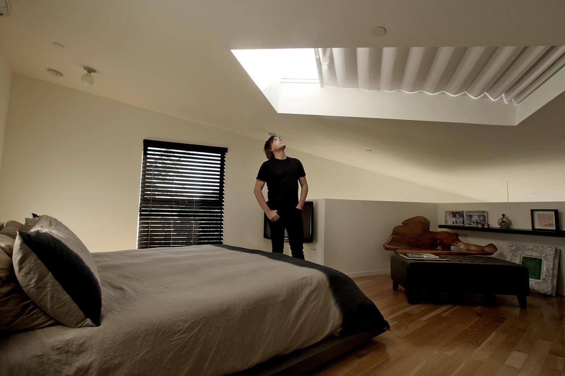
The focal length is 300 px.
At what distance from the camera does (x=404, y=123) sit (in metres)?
2.99

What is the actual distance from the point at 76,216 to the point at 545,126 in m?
5.12

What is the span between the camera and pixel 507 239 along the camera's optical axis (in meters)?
3.54

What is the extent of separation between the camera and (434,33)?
1762 millimetres

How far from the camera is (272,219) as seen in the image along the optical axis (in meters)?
2.71

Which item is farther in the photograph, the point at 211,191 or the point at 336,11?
the point at 211,191

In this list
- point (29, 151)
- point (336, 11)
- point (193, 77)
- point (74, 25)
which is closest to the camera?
point (336, 11)

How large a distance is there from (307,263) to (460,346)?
102 cm

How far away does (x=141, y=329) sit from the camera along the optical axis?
980 millimetres

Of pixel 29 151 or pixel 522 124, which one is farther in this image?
pixel 29 151

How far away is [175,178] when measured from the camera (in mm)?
4520

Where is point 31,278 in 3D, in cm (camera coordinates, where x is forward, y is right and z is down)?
(92, -77, 28)

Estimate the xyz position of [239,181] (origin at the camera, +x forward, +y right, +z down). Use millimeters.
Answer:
(4895, -709, -106)

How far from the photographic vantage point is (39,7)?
7.43 feet

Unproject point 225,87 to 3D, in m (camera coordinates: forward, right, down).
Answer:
(3.26, -0.62, -1.09)

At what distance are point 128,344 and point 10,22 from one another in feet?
10.2

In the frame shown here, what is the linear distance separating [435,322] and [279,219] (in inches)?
56.8

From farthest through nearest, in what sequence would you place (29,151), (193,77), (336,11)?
1. (29,151)
2. (193,77)
3. (336,11)

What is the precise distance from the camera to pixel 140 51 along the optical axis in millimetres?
2727

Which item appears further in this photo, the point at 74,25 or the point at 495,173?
the point at 495,173

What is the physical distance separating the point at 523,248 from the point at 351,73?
273 cm

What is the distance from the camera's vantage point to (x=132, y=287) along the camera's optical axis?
1332 mm

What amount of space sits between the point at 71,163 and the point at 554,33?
4.84 metres
